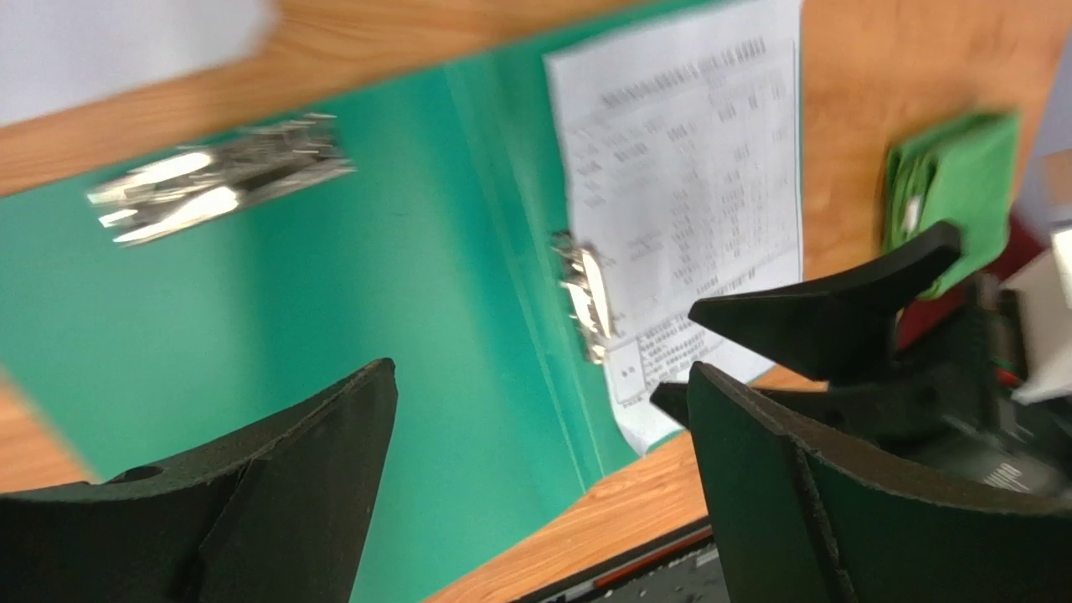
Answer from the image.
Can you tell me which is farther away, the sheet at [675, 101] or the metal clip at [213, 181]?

sheet

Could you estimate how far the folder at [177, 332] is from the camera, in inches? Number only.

10.1

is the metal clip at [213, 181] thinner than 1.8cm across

No.

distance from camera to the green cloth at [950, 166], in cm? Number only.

46.1

